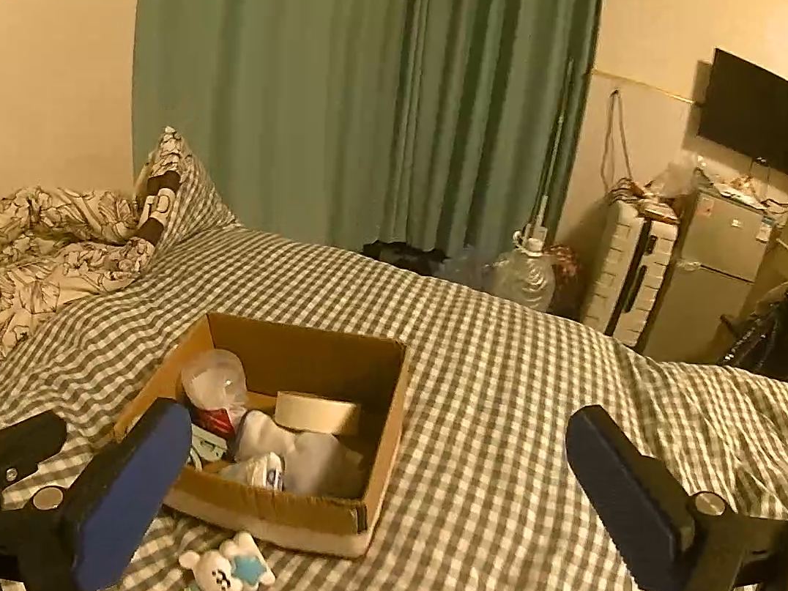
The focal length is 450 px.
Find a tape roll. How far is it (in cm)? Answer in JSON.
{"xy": [317, 412], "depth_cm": 40.2}
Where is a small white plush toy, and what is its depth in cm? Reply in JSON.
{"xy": [228, 570], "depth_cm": 28.8}
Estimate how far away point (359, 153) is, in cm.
199.6
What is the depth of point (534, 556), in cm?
33.8
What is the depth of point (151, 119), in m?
0.906
